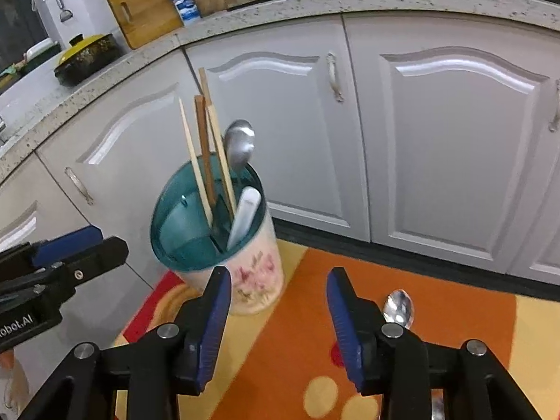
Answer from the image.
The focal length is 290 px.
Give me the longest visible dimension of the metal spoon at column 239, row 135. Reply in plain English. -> Around 0.053 m long.
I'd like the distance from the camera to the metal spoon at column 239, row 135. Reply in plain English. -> About 0.273 m.
